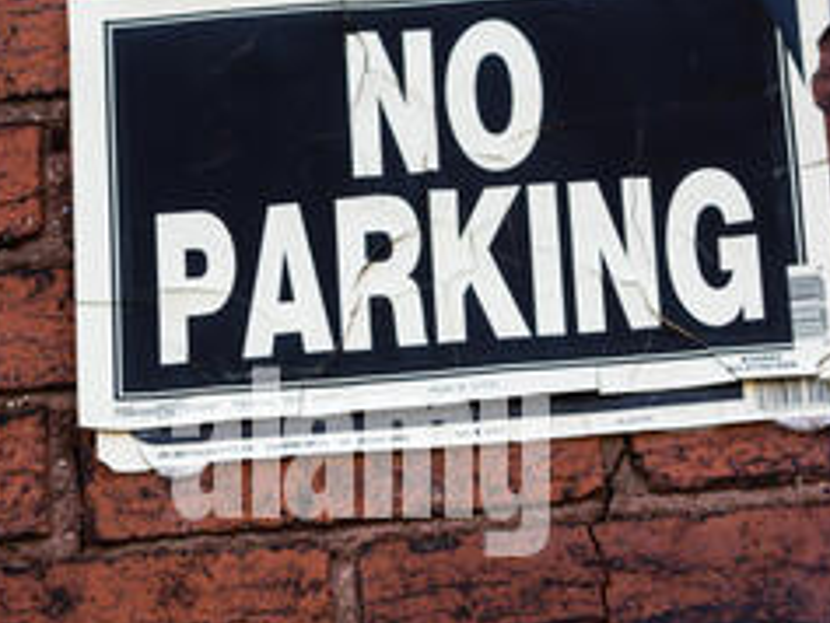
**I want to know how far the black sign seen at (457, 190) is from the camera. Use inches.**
Roughly 37.5 inches from the viewpoint.

